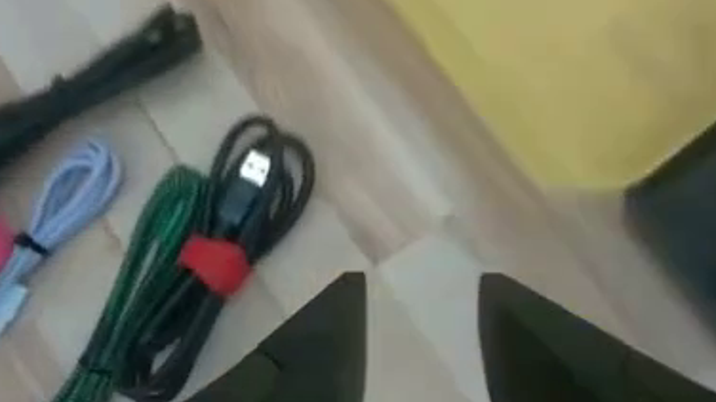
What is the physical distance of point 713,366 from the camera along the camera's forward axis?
269 millimetres

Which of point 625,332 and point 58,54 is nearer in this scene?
point 625,332

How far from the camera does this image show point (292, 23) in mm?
296

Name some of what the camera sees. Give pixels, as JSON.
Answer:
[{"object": "red tie", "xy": [216, 265]}]

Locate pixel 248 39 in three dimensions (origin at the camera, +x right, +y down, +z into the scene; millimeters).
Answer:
(-53, -78, 296)

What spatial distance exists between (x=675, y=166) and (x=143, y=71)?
0.243m

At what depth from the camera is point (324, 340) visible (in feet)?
0.253

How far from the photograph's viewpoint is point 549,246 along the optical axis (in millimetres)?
278

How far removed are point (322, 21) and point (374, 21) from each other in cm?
2.5

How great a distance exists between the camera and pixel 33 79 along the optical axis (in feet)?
0.975

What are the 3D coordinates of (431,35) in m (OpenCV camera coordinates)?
(0.035, -0.079, 0.292)

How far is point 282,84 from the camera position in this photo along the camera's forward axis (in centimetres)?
29.2

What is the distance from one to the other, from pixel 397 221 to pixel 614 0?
14.9cm

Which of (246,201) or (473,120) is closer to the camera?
(246,201)

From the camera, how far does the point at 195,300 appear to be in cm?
26.2

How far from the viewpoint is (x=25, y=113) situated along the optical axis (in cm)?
27.5

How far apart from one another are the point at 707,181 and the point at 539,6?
0.366ft

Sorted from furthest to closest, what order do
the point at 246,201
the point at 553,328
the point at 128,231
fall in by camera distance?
the point at 128,231
the point at 246,201
the point at 553,328
